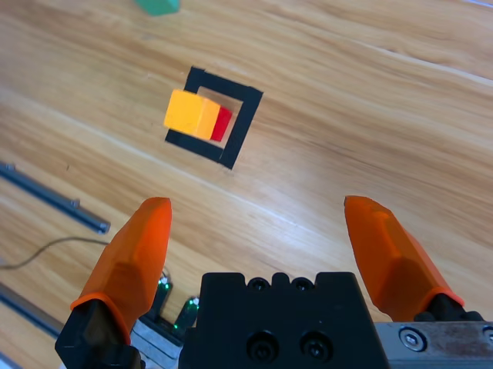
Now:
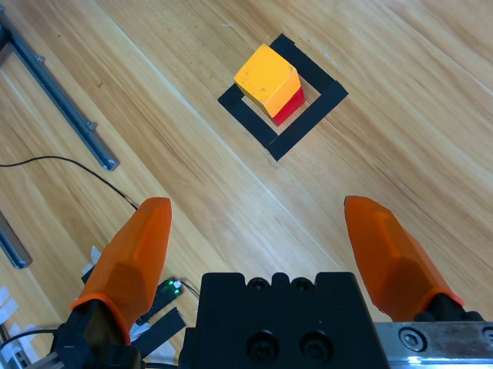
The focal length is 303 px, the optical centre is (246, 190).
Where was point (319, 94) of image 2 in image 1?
[241, 102]
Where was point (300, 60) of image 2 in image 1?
[214, 81]
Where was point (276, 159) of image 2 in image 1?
[230, 168]
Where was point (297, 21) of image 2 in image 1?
[199, 51]
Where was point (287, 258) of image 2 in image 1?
[272, 243]
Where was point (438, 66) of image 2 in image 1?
[322, 41]
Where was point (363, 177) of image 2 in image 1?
[303, 153]
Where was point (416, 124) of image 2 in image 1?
[325, 94]
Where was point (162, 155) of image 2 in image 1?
[140, 203]
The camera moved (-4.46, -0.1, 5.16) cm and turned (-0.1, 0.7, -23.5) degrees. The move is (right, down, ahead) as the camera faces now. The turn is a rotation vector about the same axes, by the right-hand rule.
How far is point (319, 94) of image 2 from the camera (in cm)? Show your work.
In image 1: (241, 102)
Lens distortion: small
Corrected for the turn = (241, 102) rotated by (0.1, -0.7, 23.5) degrees = (273, 106)
Shift in x = 273 - 319 = -46 px
Pixels from centre = 273 - 246 = 27 px
Depth = (focal length * move right - pixels from centre * move ahead) / shift = (303 * (-4.46) - 27 * 5.16) / (-46) = (-1351.38 - 139.32) / (-46) = -1490.7 / (-46) = 32.4 cm
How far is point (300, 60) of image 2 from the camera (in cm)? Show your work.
In image 1: (214, 81)
Lens distortion: small
Corrected for the turn = (214, 81) rotated by (0.1, -0.7, 23.5) degrees = (257, 76)
Shift in x = 257 - 300 = -43 px
Pixels from centre = 257 - 246 = 11 px
Depth = (focal length * move right - pixels from centre * move ahead) / shift = (303 * (-4.46) - 11 * 5.16) / (-43) = (-1351.38 - 56.76) / (-43) = -1408.14 / (-43) = 32.7 cm
